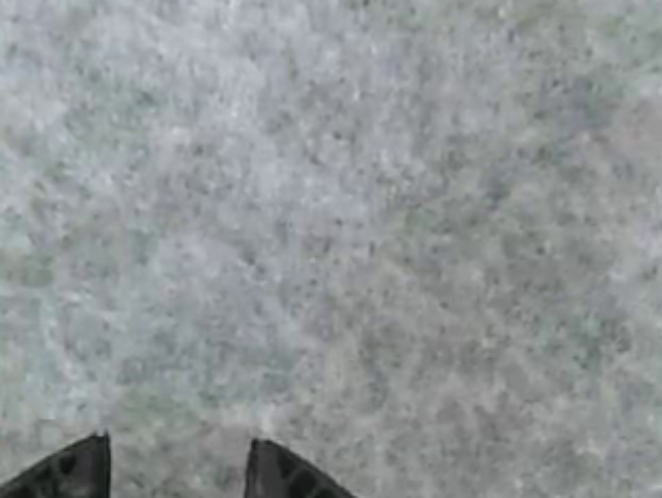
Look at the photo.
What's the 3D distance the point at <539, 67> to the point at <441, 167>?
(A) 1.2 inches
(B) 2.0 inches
A
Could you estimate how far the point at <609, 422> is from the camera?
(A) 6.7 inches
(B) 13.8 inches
A
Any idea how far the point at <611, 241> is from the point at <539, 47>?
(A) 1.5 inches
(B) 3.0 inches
A
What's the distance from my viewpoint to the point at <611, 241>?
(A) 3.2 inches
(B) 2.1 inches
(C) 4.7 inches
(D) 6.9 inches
D
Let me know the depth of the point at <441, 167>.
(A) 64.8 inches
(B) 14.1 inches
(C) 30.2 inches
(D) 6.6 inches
D
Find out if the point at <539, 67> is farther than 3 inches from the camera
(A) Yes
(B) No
A
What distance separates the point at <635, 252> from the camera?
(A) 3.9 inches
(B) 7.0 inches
B
